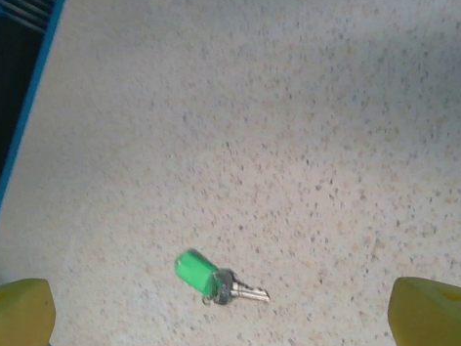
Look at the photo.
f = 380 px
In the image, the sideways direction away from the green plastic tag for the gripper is right.
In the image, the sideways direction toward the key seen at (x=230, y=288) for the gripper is right.
